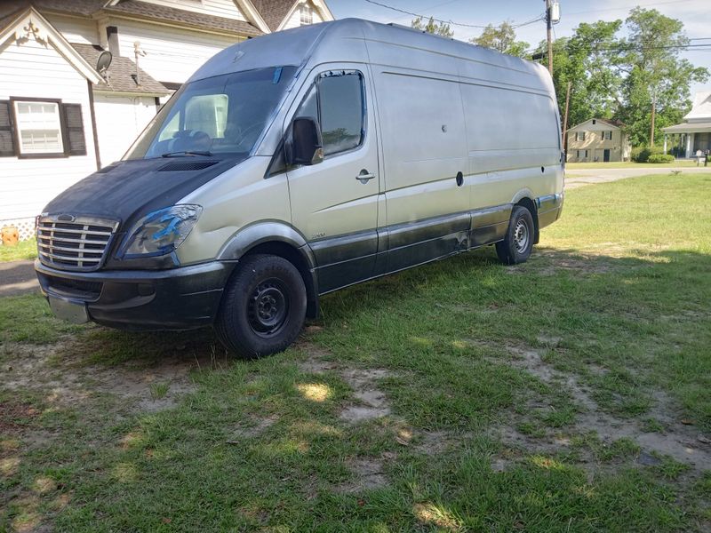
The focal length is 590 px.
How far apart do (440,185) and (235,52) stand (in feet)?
8.37

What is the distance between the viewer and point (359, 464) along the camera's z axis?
10.7ft

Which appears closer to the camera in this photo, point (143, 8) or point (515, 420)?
point (515, 420)

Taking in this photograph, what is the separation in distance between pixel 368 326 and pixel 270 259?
1.26m

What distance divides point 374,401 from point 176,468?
1.39 meters

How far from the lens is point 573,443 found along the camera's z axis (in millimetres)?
3418

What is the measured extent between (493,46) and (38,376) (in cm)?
7141

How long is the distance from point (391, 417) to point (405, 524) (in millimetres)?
1101

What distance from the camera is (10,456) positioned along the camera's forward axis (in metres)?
3.45

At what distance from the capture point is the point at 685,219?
39.1 feet

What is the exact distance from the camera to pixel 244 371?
15.0 ft

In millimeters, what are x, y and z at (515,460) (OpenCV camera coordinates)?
(876, 1060, 3238)

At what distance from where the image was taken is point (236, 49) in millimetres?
5941

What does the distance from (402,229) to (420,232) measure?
335mm

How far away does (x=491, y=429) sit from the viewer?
3594mm

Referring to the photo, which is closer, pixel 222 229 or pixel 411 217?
pixel 222 229

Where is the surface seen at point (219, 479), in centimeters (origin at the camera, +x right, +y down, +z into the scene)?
(-71, 112, 312)

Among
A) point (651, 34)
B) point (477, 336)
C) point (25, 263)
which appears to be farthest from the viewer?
point (651, 34)

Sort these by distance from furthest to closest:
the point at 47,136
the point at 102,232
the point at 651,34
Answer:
the point at 651,34 > the point at 47,136 > the point at 102,232

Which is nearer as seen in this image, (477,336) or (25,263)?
(477,336)

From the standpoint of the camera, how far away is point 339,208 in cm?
535

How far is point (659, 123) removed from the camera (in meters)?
72.4

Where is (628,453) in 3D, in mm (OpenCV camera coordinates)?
(1522, 1042, 3305)
